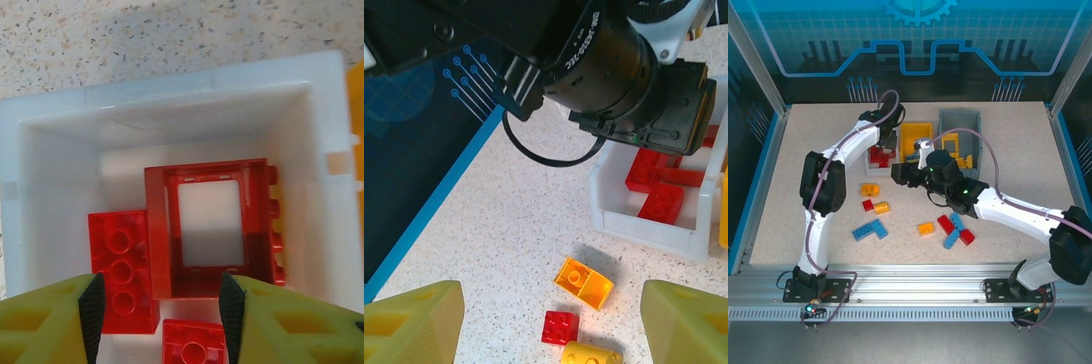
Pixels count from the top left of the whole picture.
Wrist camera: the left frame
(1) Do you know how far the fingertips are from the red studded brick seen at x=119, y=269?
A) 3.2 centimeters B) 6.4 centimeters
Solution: B
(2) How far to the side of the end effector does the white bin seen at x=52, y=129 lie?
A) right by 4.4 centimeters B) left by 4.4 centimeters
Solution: B
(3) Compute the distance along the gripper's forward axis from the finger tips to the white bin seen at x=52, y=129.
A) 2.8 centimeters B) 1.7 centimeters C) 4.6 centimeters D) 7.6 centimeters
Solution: C
